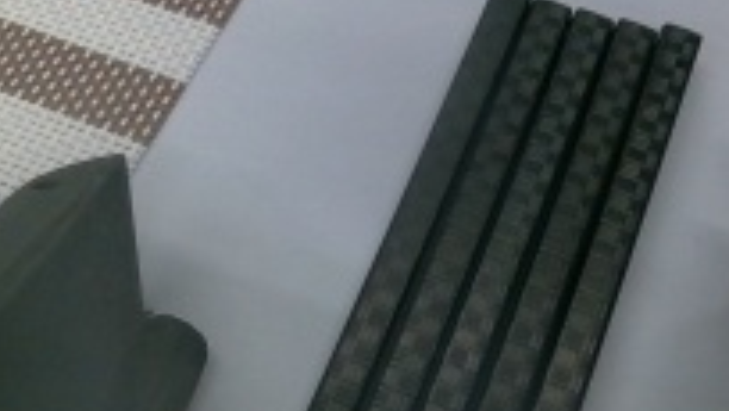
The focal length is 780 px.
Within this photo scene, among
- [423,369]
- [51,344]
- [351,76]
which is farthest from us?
[351,76]

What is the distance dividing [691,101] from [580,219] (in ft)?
0.097

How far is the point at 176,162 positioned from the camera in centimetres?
11.1

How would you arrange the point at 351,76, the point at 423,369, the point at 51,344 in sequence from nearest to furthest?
the point at 51,344
the point at 423,369
the point at 351,76

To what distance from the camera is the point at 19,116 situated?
11.4 centimetres

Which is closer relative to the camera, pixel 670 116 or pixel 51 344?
pixel 51 344

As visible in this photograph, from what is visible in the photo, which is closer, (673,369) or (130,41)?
(673,369)

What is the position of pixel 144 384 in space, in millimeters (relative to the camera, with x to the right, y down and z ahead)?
(-24, 19, 87)

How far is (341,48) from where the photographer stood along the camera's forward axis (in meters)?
0.118

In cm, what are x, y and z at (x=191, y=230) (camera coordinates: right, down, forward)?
(-2.3, 0.3, 10.6)

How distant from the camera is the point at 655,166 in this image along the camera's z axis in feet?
0.342

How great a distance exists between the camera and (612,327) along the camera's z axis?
0.329 ft

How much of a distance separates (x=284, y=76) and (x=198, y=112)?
0.014m

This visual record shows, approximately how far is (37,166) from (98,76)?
0.64 inches

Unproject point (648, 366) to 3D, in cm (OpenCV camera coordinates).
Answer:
(3.6, 2.0, 9.8)

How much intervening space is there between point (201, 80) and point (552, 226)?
5.5 cm

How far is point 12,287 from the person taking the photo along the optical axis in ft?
0.206

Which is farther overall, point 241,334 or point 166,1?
point 166,1

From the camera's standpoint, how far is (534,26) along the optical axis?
113mm

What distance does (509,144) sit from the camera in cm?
10.5

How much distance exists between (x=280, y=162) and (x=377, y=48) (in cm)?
2.4

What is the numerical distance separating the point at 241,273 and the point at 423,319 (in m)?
0.025

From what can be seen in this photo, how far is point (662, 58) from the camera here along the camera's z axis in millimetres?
110
